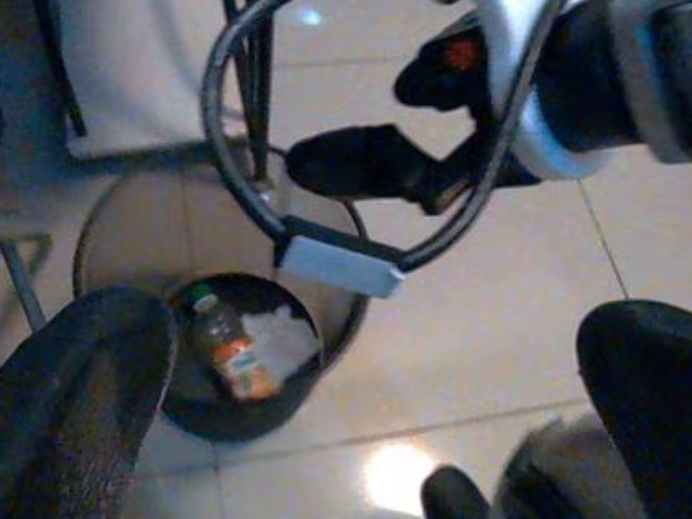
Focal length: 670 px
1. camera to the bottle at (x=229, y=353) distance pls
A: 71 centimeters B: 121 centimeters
A
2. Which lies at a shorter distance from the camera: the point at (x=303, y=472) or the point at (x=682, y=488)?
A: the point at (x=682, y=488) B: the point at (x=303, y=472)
A
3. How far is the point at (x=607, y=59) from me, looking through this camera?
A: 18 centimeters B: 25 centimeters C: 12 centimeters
A
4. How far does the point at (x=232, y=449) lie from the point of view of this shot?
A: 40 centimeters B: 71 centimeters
B
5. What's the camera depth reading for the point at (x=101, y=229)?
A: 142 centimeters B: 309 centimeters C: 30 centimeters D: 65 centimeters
D
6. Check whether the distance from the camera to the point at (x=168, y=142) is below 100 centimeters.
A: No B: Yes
B
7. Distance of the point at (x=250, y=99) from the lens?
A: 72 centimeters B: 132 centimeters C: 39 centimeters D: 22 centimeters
A
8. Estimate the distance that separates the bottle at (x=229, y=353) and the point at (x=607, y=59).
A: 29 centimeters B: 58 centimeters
B
